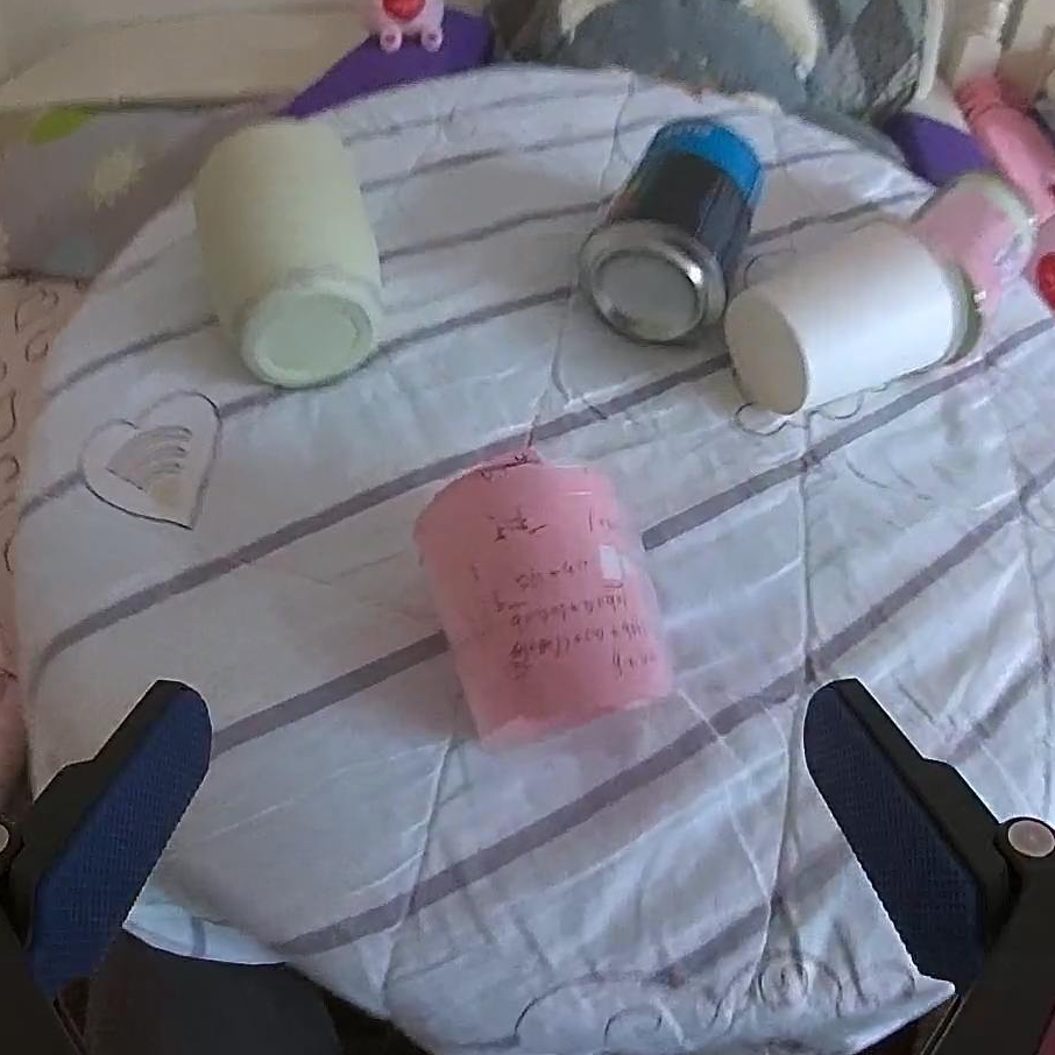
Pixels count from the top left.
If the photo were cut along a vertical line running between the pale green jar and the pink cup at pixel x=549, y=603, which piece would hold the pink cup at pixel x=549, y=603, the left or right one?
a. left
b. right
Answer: b. right
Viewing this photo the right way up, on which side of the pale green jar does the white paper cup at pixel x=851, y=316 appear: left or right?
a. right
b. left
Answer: a. right
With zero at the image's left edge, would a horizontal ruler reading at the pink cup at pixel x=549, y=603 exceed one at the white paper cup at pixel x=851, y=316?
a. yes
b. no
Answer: b. no
